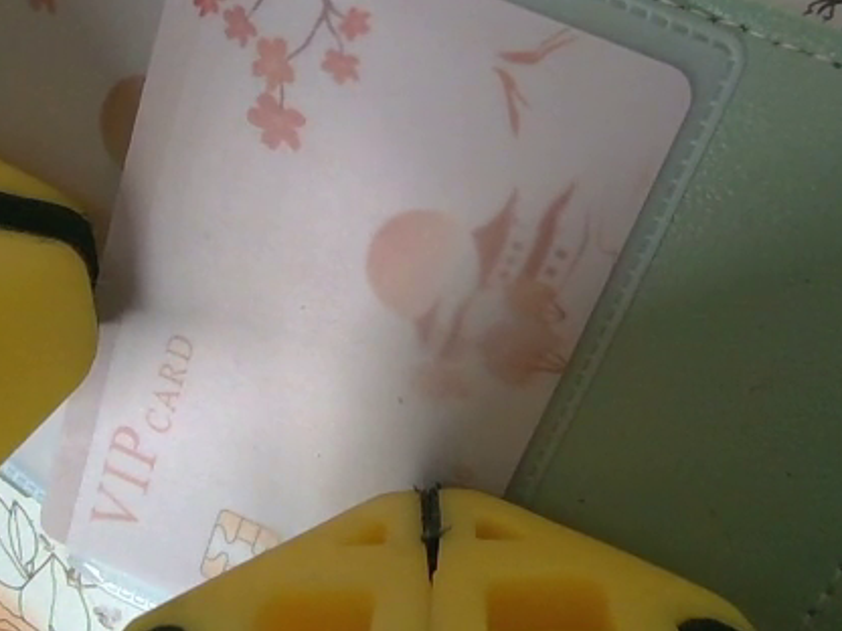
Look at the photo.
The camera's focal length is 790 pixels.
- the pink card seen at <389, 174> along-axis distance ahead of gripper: 1 centimeter
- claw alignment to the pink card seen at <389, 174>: Left by 0 centimeters and up by 4 centimeters
